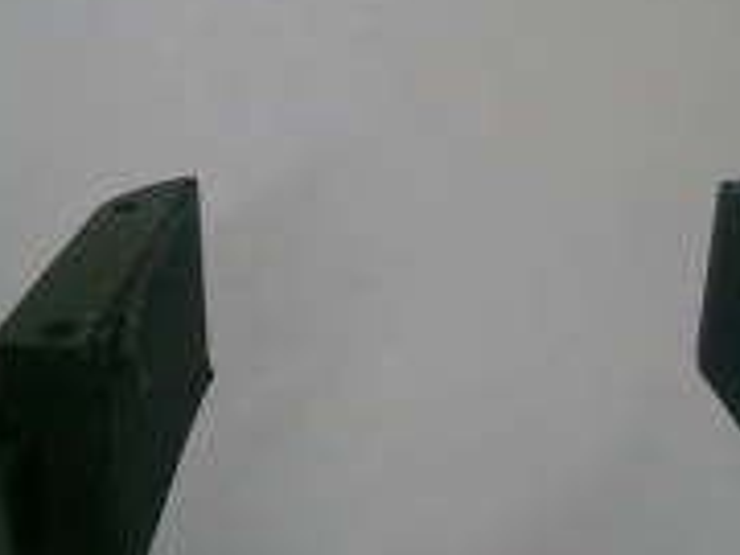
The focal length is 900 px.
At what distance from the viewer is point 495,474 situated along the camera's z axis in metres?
0.175

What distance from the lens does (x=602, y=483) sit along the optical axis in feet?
0.598

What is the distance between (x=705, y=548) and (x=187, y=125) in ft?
0.449

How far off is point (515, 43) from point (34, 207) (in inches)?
5.01

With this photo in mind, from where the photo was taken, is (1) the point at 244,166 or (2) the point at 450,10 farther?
(2) the point at 450,10

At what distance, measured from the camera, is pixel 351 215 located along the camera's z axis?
0.188 metres

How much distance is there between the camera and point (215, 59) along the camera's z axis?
19.2 cm

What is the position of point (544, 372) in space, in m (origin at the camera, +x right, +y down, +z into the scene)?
(0.037, 0.020, 0.189)

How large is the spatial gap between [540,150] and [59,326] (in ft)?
0.526

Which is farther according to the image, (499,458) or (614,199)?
(614,199)

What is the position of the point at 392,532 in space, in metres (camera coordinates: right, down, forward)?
(0.004, 0.046, 0.163)

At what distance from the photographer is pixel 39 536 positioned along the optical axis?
75mm

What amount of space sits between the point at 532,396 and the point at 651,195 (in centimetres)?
6.9

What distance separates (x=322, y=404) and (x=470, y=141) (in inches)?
2.98

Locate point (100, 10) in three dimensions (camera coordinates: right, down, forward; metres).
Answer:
(-0.057, -0.057, 0.187)

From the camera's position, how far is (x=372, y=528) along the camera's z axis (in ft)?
0.531

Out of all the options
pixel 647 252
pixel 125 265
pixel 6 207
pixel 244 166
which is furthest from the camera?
pixel 647 252

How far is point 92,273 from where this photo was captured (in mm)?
81

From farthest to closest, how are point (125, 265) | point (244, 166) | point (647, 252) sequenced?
1. point (647, 252)
2. point (244, 166)
3. point (125, 265)

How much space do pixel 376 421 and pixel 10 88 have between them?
3.77 inches

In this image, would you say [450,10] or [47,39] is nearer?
[47,39]

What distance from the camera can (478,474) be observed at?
0.173 metres

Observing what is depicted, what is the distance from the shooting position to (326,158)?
19.2 centimetres
